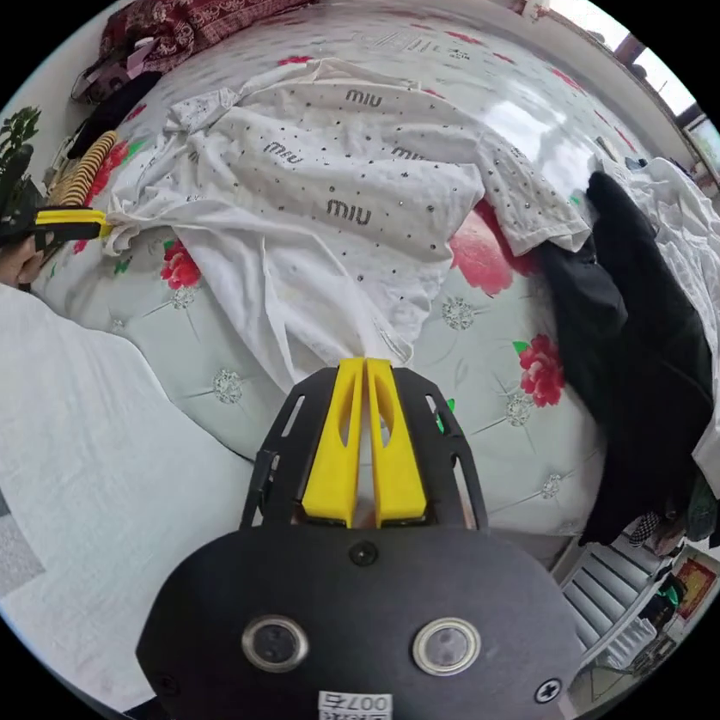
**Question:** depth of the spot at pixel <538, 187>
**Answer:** 17.8 cm

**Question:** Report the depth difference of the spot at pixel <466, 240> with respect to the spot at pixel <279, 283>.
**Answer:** 3.5 cm

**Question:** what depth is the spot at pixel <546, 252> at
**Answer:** 19.2 cm

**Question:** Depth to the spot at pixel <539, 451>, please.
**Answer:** 20.2 cm

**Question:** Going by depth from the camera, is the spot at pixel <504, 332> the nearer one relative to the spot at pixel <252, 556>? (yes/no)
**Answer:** no

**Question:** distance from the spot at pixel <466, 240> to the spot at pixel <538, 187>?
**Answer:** 11.2 cm

